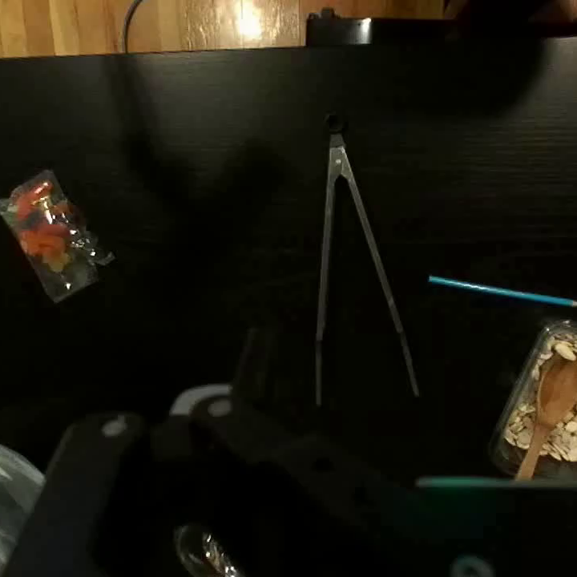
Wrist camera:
1. Say the depth of the candy bag at (x=47, y=232). (Unit: cm)
Looks like 69.5 centimetres.
2. What's your best estimate of how long the candy bag at (x=47, y=232) is (cm)?
Estimated 14.0 centimetres.
